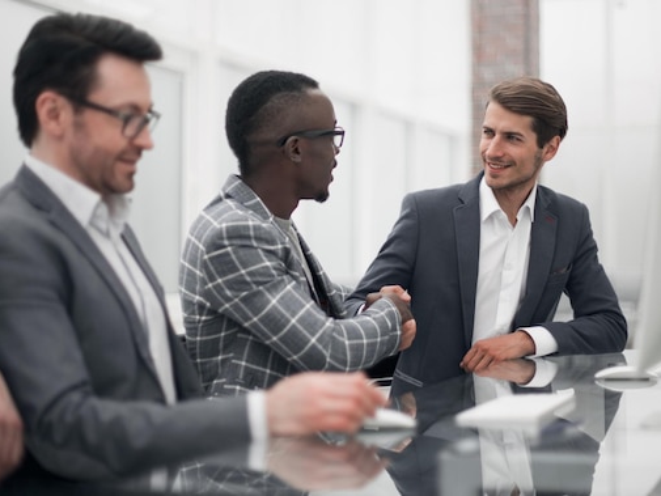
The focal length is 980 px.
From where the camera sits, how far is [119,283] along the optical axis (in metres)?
1.36

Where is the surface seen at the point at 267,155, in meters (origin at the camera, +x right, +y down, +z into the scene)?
(-0.13, -0.20, 2.09)

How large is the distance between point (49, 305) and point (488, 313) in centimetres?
170

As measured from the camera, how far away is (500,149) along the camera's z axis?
9.27 feet

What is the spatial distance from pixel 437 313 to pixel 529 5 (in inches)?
172

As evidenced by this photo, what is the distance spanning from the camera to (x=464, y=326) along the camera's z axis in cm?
267

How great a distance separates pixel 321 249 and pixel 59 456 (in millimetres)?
5768

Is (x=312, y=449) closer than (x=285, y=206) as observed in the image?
Yes

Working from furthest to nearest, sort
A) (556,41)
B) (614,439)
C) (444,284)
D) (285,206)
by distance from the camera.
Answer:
(556,41), (444,284), (285,206), (614,439)

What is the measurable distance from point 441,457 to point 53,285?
1.74 ft

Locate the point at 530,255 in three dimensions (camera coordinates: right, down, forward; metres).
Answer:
(0.55, 0.02, 2.72)

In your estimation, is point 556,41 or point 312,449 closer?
point 312,449

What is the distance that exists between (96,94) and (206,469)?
0.59 meters

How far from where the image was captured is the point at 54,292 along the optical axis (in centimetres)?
124

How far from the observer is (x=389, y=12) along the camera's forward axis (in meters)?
7.64

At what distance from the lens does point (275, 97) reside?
6.88ft

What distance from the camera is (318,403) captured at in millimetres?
1147

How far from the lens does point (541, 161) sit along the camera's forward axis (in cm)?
290

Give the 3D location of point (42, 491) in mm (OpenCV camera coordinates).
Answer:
(-344, 291, 1165)

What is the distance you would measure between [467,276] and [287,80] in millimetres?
859

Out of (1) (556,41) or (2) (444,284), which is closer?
(2) (444,284)

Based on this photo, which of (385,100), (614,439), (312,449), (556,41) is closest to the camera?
(312,449)

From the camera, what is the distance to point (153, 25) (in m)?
4.82
